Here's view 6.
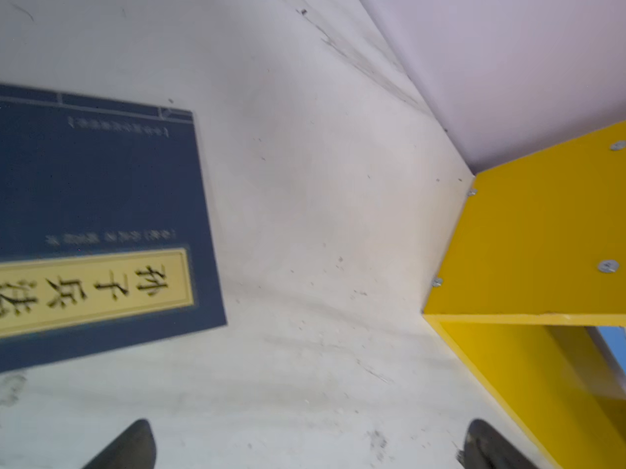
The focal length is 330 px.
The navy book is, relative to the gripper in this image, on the left.
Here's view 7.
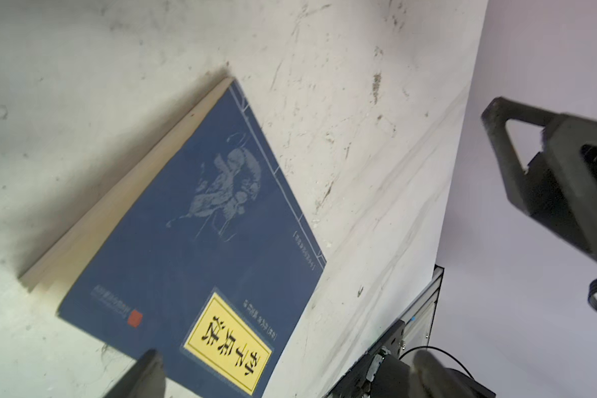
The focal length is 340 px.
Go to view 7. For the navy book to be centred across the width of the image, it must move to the right.
